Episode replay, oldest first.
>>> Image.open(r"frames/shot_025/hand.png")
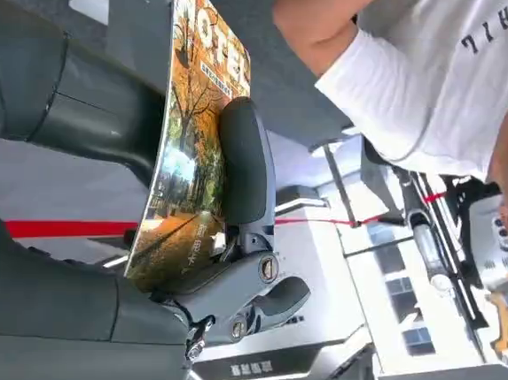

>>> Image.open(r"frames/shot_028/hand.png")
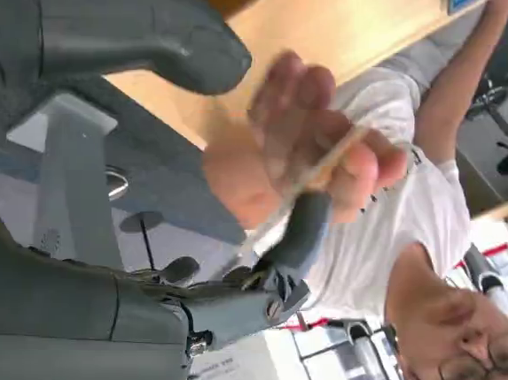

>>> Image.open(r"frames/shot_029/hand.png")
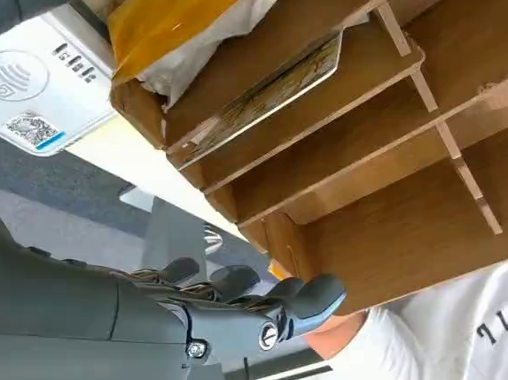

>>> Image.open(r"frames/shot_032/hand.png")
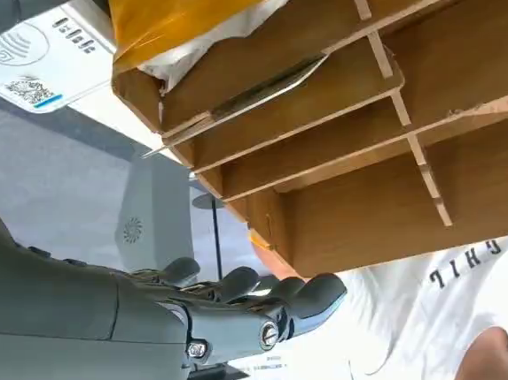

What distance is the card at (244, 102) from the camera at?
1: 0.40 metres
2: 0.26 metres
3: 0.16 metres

3: 0.16 metres

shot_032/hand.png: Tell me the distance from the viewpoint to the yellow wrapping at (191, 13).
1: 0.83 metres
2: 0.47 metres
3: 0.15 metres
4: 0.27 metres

3: 0.15 metres

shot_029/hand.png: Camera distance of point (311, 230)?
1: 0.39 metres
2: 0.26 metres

2: 0.26 metres

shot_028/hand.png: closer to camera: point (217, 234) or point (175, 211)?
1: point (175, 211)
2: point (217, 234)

1: point (175, 211)

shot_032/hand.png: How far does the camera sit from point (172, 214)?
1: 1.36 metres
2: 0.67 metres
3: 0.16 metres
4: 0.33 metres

1: 1.36 metres

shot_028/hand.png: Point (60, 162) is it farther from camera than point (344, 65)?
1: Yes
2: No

1: Yes

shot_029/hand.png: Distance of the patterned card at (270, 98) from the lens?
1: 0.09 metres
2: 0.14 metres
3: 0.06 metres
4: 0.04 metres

2: 0.14 metres

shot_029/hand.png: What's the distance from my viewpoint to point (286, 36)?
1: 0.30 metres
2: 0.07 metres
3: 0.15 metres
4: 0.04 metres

3: 0.15 metres

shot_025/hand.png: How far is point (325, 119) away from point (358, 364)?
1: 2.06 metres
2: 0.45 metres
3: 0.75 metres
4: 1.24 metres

1: 2.06 metres

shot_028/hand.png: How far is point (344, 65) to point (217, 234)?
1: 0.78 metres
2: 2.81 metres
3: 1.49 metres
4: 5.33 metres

2: 2.81 metres

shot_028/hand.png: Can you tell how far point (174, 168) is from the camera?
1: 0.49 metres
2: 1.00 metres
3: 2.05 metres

3: 2.05 metres

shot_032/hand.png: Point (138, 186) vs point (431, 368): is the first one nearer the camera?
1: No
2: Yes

1: No

